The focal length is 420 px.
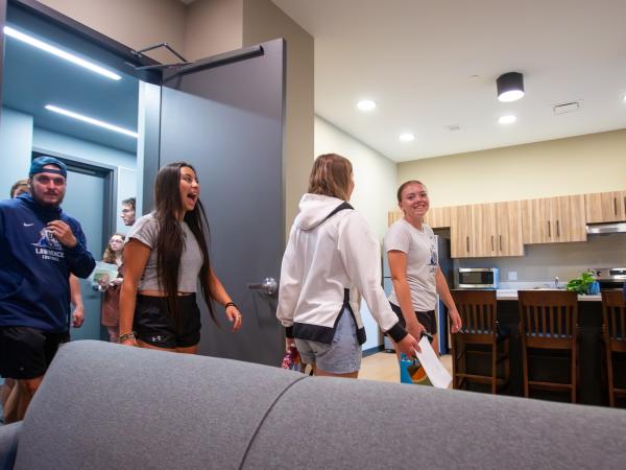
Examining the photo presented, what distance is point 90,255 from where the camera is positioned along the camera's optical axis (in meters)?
2.13

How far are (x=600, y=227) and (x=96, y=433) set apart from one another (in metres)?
5.79

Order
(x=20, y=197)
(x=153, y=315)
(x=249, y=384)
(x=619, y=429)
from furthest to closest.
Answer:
1. (x=20, y=197)
2. (x=153, y=315)
3. (x=249, y=384)
4. (x=619, y=429)

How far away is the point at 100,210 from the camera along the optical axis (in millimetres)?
5077

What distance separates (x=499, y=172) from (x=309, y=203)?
17.6 feet

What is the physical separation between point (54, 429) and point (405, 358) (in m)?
1.09

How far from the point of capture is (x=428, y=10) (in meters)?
2.97

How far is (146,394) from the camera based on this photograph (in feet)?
2.89

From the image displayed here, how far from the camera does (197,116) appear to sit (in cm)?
240

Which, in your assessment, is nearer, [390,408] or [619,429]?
[619,429]

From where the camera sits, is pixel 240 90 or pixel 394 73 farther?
pixel 394 73

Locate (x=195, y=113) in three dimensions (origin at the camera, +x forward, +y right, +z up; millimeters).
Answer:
(2415, -654, 682)

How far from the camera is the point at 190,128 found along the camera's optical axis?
7.98 ft

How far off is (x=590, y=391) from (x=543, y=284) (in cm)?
304

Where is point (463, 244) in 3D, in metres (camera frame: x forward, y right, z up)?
(5.94, 2.15, -0.14)

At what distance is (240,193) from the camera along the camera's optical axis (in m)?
2.22

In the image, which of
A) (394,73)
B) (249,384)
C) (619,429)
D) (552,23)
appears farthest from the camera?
(394,73)

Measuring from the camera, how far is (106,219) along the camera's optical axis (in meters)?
5.05

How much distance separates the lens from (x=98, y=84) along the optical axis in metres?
3.86

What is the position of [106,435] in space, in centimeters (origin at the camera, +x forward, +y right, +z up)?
(86, -41, -40)

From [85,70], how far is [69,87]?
15.8 inches

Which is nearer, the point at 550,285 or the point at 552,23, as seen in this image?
the point at 552,23

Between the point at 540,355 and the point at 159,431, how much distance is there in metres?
2.97
